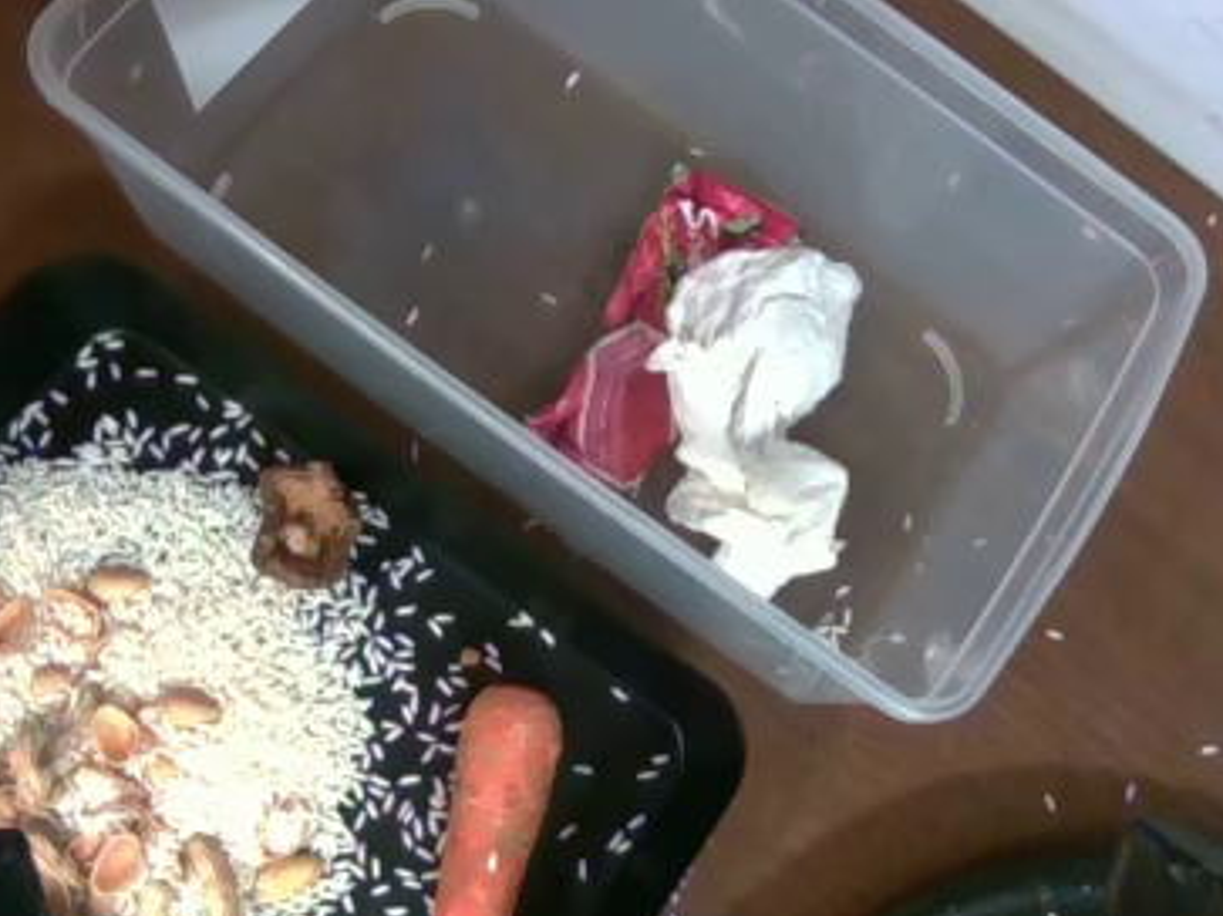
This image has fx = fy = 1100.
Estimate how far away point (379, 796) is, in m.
0.35
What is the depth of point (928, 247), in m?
0.41
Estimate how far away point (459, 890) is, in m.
0.33
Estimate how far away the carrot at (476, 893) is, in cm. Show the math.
Physical span ~ 2.4 cm
Edge pixels: (438, 887), (517, 900)
Span in pixels = sqrt((517 - 438)**2 + (900 - 887)**2) = 80 px
Distance from the camera = focal length * physical span / span in pixels = 1100 * 2.4 / 80 = 33.0 cm
